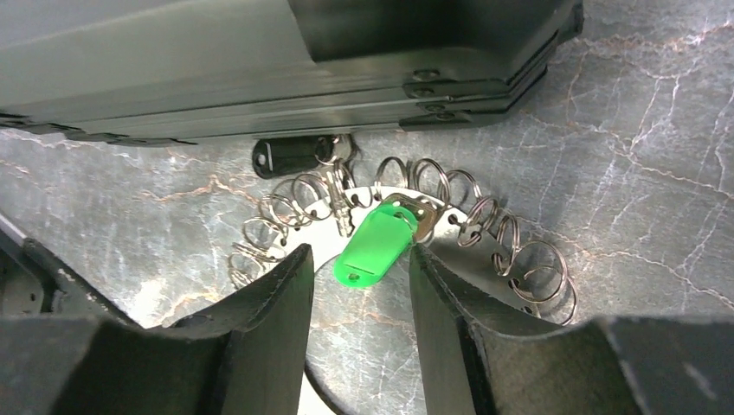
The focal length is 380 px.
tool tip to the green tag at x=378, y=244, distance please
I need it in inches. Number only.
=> 0.3
